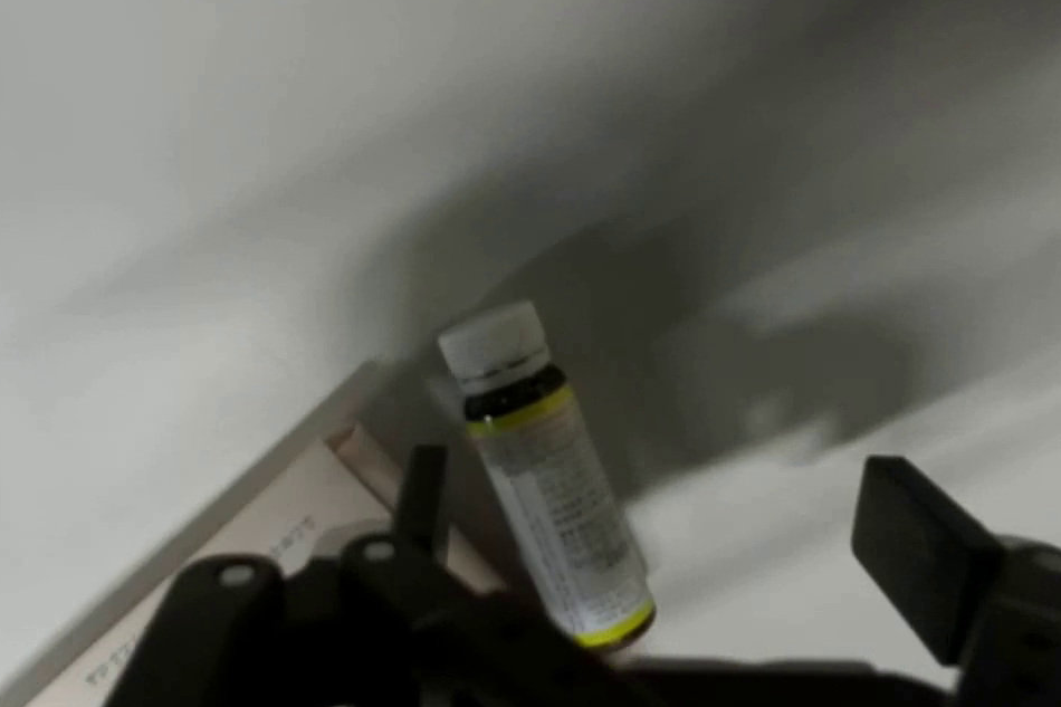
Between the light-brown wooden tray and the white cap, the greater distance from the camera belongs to the light-brown wooden tray.
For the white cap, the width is 0.021 meters.
